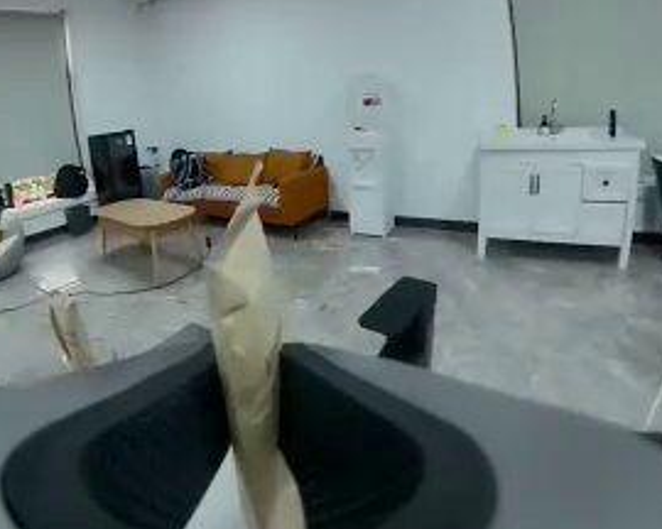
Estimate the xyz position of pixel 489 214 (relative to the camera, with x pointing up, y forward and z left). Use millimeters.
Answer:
(299, 2440, -1055)

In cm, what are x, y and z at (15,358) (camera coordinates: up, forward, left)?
(-62.2, 161.8, 165.7)

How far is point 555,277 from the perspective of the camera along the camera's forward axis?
2.23 m

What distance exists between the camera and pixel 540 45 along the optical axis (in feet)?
7.53

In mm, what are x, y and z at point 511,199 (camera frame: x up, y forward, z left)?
(374, 2336, -1172)

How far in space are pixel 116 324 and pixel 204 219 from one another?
192.8 centimetres

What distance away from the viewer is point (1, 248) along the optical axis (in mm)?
2440

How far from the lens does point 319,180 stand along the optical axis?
130.79 inches

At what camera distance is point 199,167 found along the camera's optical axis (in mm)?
3555

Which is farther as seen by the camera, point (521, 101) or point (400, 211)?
point (400, 211)

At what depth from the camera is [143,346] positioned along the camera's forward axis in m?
1.82

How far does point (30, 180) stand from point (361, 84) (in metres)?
3.75

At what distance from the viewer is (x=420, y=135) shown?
2.92m

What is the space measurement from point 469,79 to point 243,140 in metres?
2.31

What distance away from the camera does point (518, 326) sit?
73.26 inches

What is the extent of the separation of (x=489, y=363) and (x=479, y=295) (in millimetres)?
599

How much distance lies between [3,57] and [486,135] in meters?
4.86

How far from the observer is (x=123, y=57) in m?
3.63

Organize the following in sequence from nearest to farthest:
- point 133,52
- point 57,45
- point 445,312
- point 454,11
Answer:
point 445,312, point 454,11, point 57,45, point 133,52

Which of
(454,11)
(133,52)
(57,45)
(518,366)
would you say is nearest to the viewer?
(518,366)

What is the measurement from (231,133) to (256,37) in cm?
108.0

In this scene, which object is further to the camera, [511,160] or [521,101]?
[521,101]

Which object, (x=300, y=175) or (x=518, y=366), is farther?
(x=300, y=175)
